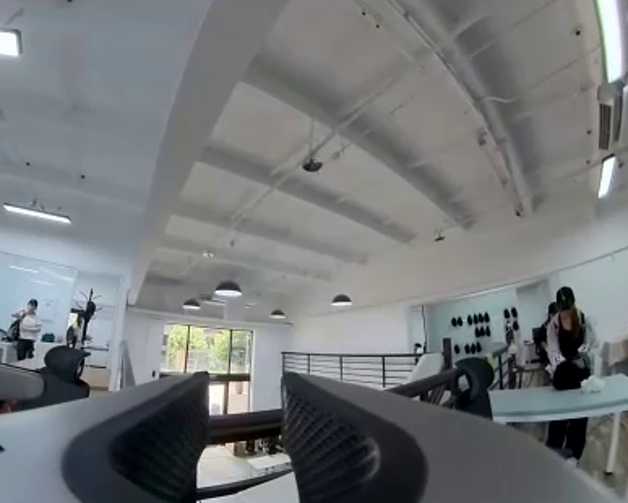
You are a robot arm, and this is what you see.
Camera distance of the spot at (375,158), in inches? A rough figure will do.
129 inches
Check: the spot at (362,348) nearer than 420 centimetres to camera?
no
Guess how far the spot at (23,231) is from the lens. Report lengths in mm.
2691 millimetres
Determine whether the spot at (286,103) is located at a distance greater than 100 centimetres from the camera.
yes
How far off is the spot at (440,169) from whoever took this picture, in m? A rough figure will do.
3.81 metres
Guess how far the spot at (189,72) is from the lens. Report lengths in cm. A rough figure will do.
73 centimetres
